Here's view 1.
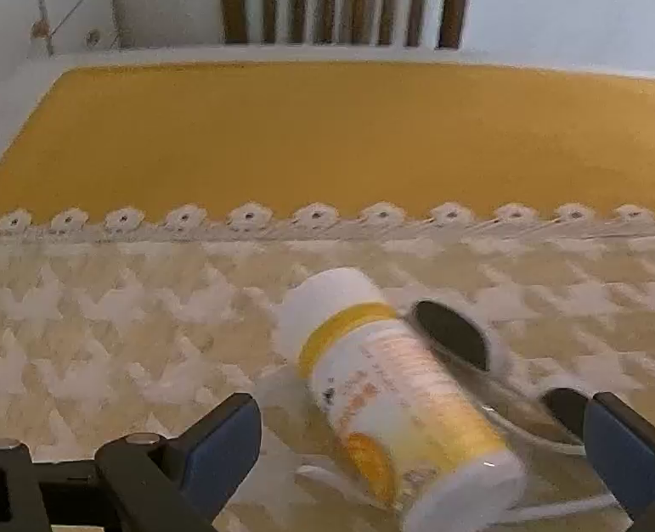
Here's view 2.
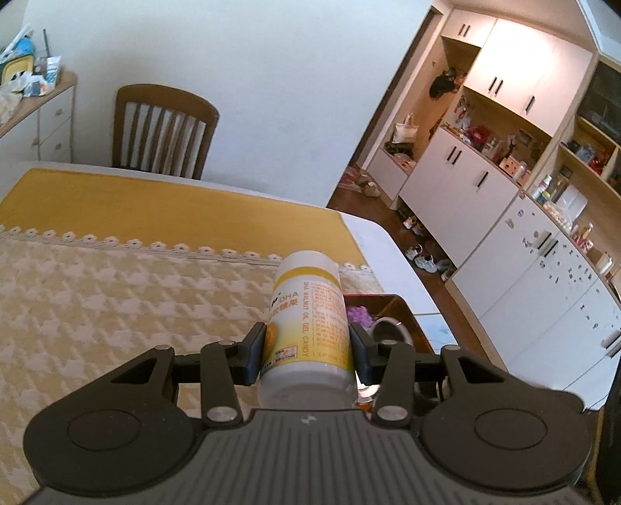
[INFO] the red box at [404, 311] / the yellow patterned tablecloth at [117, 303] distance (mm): 369
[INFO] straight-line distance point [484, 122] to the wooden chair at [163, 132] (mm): 2506
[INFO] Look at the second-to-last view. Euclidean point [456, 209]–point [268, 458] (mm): 167
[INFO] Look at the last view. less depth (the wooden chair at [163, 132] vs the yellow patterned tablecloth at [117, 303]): yellow patterned tablecloth
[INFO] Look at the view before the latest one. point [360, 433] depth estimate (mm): 202
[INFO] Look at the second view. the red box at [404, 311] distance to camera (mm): 386
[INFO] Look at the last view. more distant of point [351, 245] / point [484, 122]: point [484, 122]
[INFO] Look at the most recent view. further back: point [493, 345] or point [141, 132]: point [493, 345]
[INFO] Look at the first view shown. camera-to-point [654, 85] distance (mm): 428
